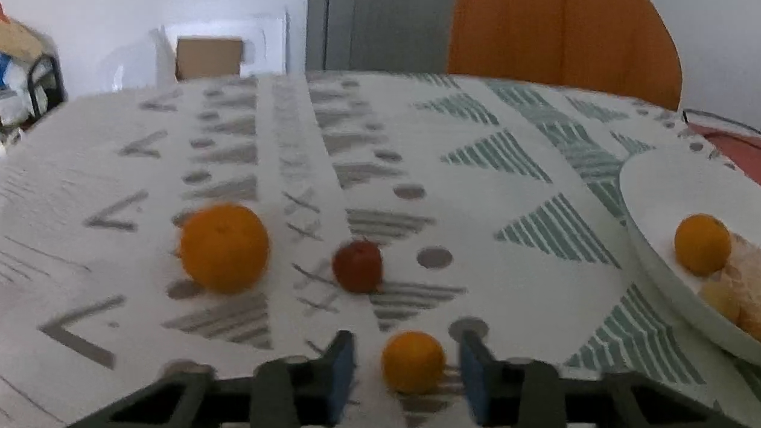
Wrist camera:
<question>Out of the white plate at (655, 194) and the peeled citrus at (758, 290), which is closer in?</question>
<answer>Going with the peeled citrus.</answer>
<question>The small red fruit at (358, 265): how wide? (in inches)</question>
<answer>Probably around 0.9 in.</answer>
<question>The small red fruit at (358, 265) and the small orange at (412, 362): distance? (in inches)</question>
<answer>roughly 2.3 in</answer>
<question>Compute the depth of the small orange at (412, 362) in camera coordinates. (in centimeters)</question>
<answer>15.6 cm.</answer>
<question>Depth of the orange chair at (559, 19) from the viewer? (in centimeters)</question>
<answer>Depth: 68.4 cm.</answer>
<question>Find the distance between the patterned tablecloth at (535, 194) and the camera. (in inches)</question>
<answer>Roughly 11.2 in from the viewpoint.</answer>
